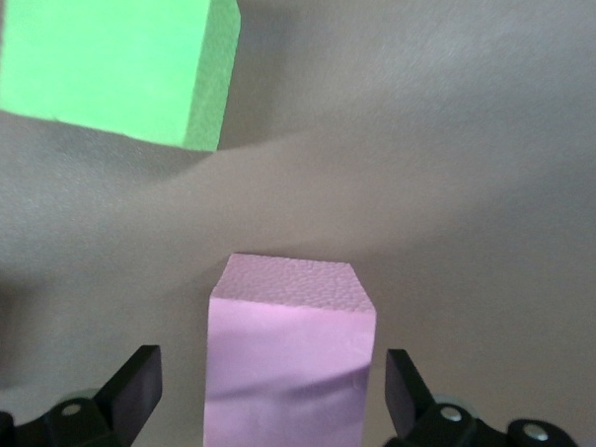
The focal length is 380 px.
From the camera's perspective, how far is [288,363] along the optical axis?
0.441ft

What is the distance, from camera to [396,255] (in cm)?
19.1

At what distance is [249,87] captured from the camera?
174 millimetres

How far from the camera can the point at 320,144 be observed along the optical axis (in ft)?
0.590

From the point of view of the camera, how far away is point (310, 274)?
0.167 metres

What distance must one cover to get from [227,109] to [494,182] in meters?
0.133

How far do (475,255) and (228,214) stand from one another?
12.5 cm

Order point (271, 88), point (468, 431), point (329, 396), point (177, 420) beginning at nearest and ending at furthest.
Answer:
point (468, 431), point (329, 396), point (271, 88), point (177, 420)

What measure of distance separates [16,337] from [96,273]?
0.180 feet

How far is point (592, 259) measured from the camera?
0.637ft

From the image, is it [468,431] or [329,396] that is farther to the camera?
[329,396]

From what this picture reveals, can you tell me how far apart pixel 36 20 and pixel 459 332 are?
21.8cm

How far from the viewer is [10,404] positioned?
19.9 cm

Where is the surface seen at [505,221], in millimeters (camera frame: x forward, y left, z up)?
(189, -103, 1)

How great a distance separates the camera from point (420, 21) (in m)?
0.171

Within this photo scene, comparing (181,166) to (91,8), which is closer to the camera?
(91,8)

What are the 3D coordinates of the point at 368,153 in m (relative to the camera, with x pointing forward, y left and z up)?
(0.181, -0.033, 0.033)

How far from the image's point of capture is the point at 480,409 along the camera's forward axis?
208 millimetres

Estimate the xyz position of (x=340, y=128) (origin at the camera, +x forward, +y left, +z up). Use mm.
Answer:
(179, -20, 44)

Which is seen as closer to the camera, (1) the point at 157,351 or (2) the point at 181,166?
(1) the point at 157,351

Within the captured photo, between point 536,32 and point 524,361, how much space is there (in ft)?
0.541

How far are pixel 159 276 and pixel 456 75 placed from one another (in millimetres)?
171

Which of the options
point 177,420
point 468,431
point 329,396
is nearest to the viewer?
point 468,431
